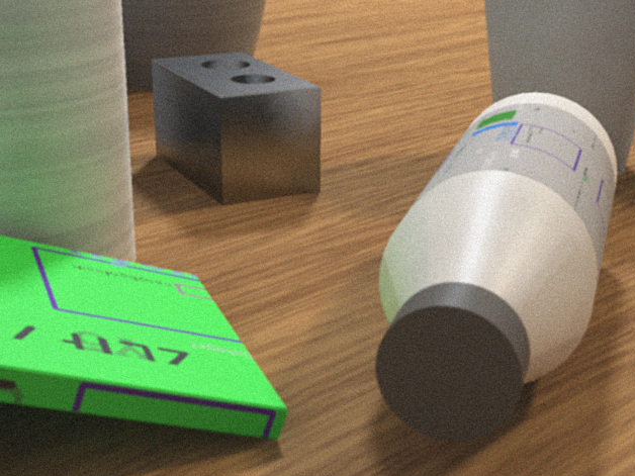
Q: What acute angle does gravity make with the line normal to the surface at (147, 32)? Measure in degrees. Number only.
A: 78
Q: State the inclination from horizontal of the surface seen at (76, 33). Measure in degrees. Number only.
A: 90
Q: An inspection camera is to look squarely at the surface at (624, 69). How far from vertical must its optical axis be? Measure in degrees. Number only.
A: 82
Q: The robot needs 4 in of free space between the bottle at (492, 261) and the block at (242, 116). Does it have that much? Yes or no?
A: No
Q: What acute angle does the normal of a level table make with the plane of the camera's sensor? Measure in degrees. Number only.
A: 20
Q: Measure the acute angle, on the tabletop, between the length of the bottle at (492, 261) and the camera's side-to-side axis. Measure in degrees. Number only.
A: 73
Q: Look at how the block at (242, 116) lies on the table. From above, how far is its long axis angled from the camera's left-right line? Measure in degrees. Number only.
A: 63
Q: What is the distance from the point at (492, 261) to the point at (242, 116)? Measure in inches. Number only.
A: 7
